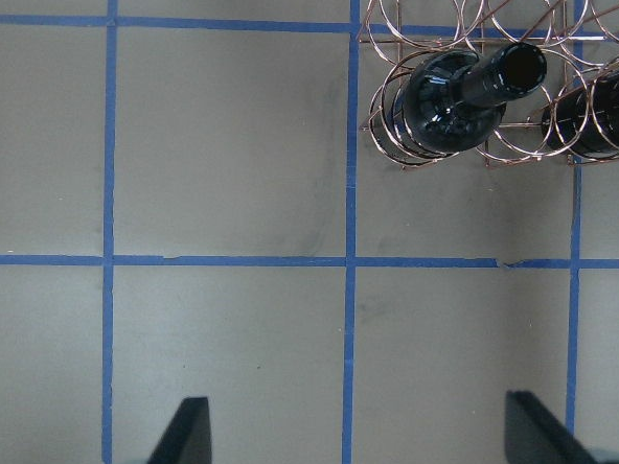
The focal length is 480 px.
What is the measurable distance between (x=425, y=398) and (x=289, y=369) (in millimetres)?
146

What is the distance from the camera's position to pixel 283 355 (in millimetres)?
502

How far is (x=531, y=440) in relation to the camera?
4.97 inches

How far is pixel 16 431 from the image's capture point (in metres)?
0.499

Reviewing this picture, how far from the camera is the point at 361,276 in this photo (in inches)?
19.71

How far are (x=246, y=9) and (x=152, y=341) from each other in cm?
34.9

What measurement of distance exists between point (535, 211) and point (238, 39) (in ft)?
1.165

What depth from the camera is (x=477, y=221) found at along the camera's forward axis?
50.1cm

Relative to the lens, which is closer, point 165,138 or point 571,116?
point 571,116

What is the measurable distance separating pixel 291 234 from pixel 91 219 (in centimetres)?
20.1

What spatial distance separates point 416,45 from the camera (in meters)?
0.477

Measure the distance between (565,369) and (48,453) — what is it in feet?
1.786

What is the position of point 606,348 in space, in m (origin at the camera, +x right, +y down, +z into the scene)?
(0.319, 0.125, 0.510)

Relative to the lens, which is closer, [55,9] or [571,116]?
[571,116]

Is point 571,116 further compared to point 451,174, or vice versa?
point 451,174

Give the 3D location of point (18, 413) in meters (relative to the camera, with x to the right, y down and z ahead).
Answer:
(-0.295, 0.184, 0.498)

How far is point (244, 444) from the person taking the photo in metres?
0.506

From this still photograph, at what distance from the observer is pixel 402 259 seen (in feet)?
1.643

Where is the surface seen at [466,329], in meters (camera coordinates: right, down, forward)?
(0.165, 0.103, 0.506)

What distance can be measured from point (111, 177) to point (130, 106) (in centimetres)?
7.4

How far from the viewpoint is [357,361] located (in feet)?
1.655
